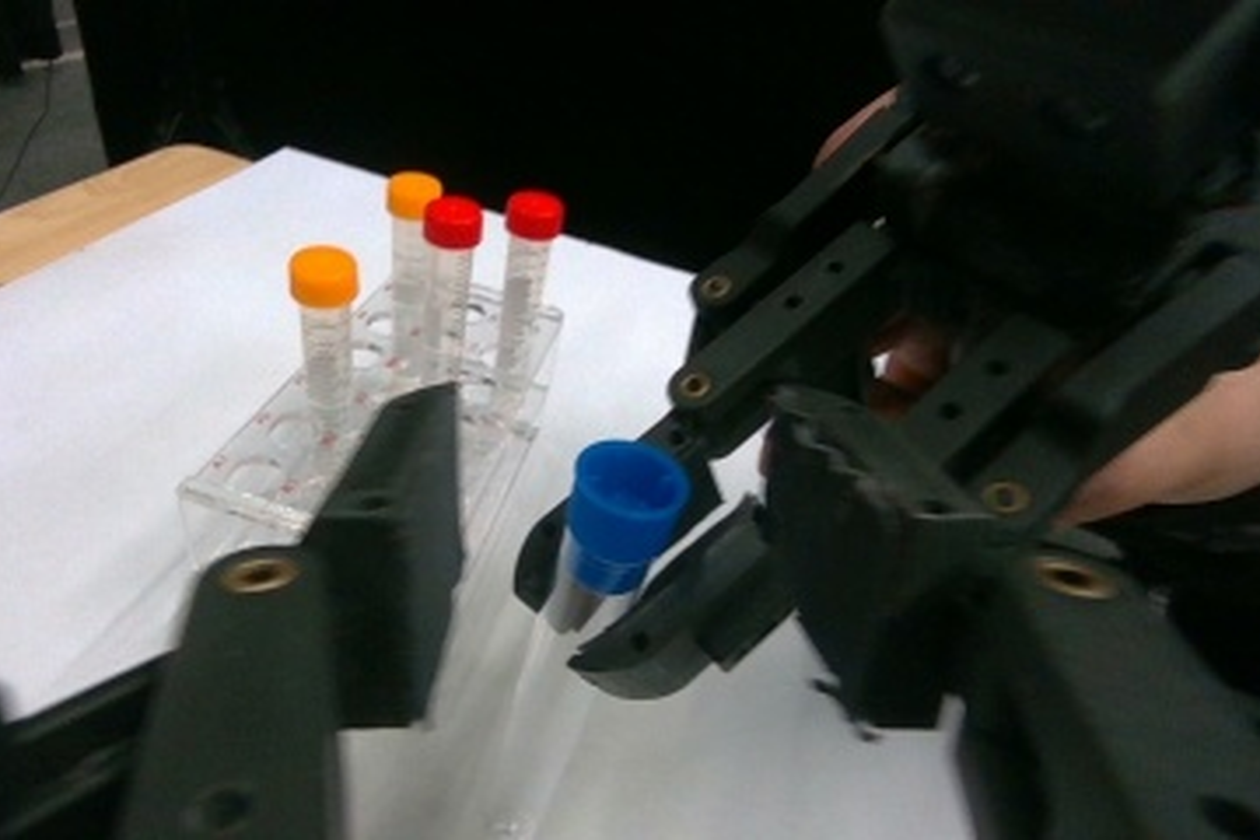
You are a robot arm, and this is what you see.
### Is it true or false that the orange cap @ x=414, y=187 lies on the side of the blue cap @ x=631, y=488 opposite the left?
false

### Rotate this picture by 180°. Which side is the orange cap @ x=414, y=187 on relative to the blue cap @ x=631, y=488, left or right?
right

